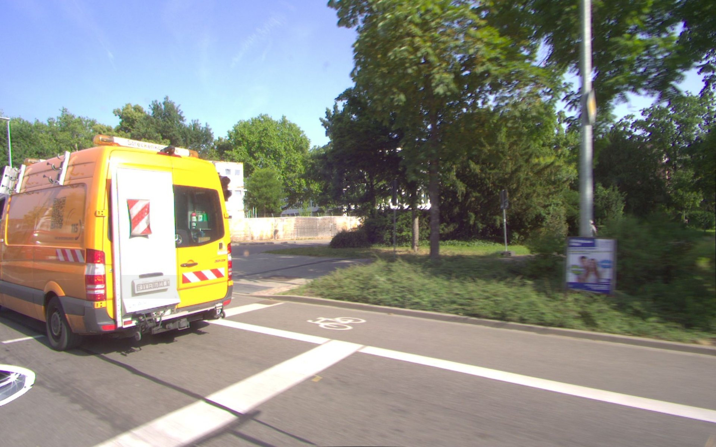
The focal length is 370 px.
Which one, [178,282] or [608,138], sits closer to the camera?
[178,282]

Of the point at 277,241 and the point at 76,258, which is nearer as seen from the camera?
the point at 76,258

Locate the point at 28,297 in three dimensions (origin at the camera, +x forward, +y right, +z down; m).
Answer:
(5.25, -4.72, 0.93)

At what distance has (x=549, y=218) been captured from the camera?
71.8ft

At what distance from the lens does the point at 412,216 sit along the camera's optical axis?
2289cm

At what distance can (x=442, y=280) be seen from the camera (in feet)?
24.4

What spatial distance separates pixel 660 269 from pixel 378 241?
17.2 meters

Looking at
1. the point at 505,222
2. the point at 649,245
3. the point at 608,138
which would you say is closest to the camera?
the point at 649,245

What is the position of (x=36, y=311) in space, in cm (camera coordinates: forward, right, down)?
(516, -453, 110)

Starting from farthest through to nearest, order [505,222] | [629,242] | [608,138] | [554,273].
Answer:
[505,222], [608,138], [554,273], [629,242]

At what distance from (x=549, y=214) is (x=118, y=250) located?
76.2 feet

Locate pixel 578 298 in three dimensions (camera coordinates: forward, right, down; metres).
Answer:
(5.83, 3.50, 1.05)

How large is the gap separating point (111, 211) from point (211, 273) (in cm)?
145

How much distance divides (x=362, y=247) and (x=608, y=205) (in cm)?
1855

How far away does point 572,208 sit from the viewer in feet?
77.7

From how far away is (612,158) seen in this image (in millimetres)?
34866

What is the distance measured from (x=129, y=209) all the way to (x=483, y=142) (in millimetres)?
7578

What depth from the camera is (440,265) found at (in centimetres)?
931

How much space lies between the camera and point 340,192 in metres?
23.2

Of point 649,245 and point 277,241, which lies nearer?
point 649,245

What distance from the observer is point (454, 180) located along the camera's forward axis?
76.4 feet

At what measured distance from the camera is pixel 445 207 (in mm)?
24325

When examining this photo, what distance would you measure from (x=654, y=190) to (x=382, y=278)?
120 feet
